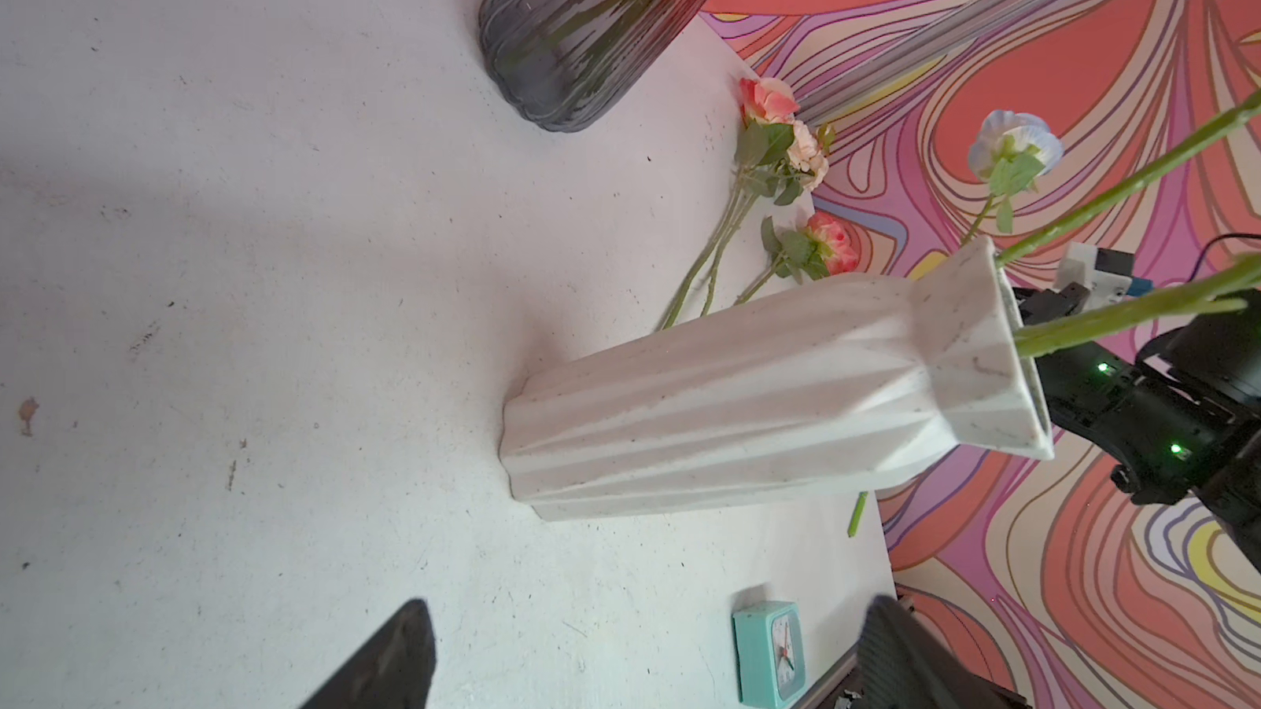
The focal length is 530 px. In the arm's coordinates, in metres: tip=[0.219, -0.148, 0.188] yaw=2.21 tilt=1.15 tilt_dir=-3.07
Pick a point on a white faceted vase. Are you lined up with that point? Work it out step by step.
White faceted vase: at (819, 389)
Going straight down, the gripper lands at: (273, 611)
Error right in the image ≈ 0.092 m
Error up in the image ≈ 0.065 m
Image right, in the arm's axes = (cos(yaw), sin(yaw)) = (cos(2.21), sin(2.21)) = (-0.597, 0.803)
Image up, in the arm's axes = (-sin(yaw), cos(yaw)) = (-0.803, -0.597)
Move = error right × image right + error up × image up = 0.092 × (-0.597, 0.803) + 0.065 × (-0.803, -0.597) = (-0.107, 0.035) m
Goal = tip + move = (0.219, -0.148) + (-0.107, 0.035) = (0.112, -0.113) m
Length of the move = √((-0.107)² + 0.035²) = 0.113 m
Lined up (within 0.02 m)? 0.113 ≥ 0.02, so no
